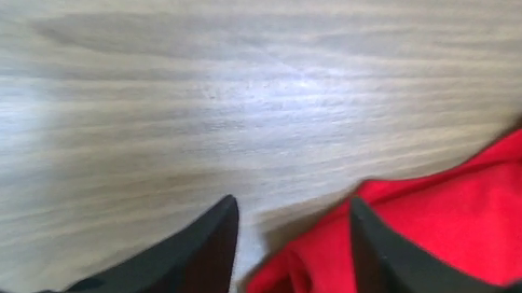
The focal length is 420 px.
### distance left right from fingers to the red cloth located at (520, 211)? Tell me briefly.
Around 12.5cm right.

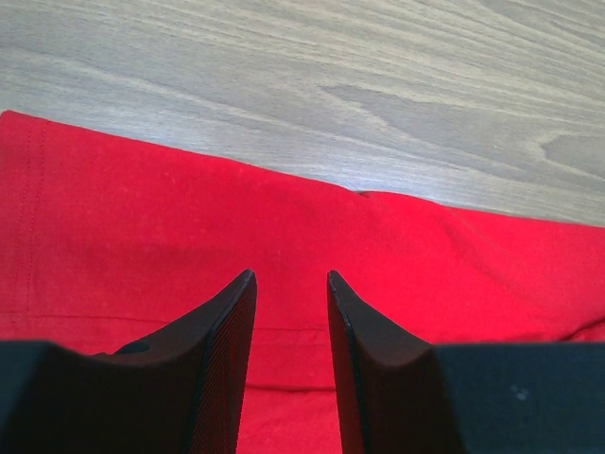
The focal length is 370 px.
### distance left right from fingers to the red cloth located at (123, 231)? Tell me briefly.
Around 9.7cm left.

